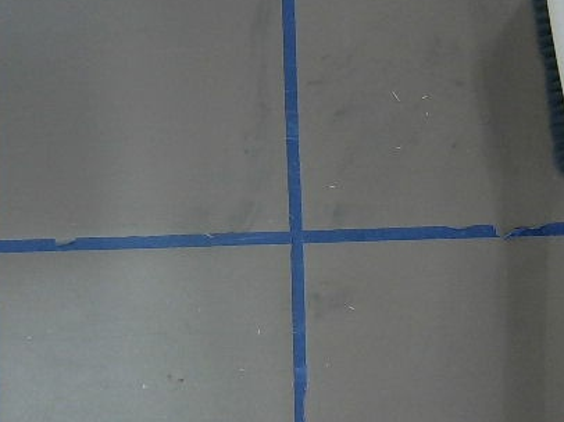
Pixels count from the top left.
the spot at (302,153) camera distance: 498 mm.
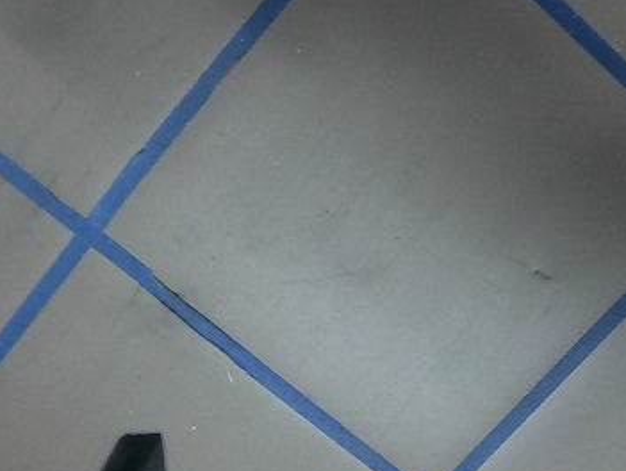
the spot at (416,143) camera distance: 417 mm.
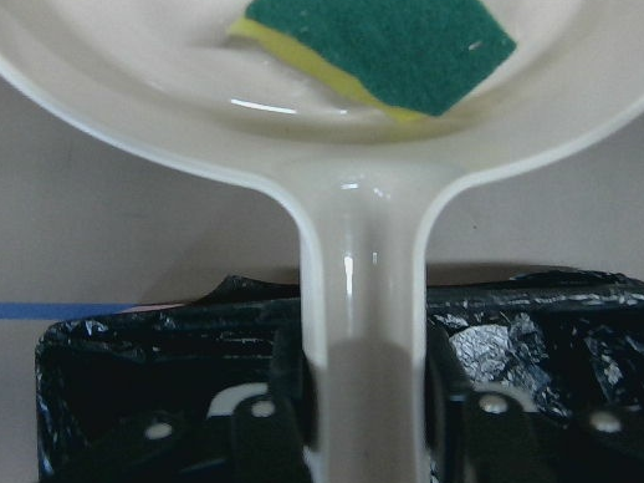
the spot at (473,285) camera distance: 367 mm.
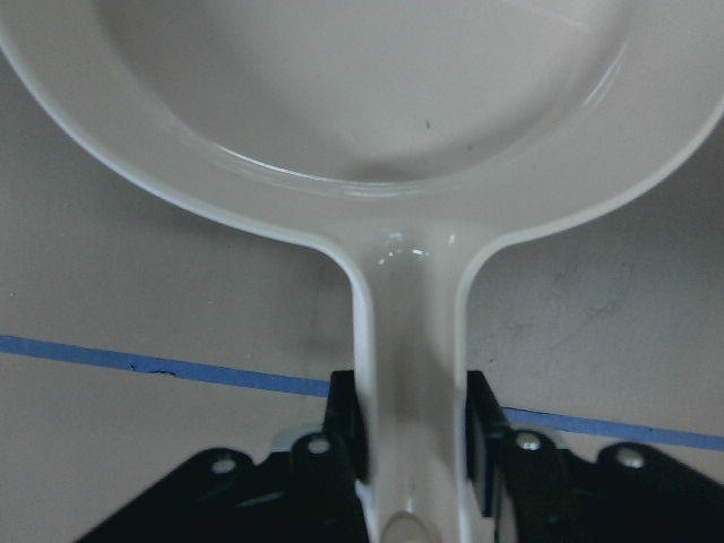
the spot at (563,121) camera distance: 186 mm.
